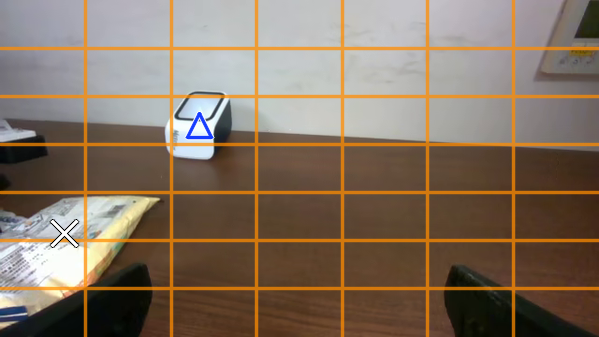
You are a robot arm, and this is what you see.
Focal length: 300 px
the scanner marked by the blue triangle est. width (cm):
11.8
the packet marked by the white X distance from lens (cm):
31.6
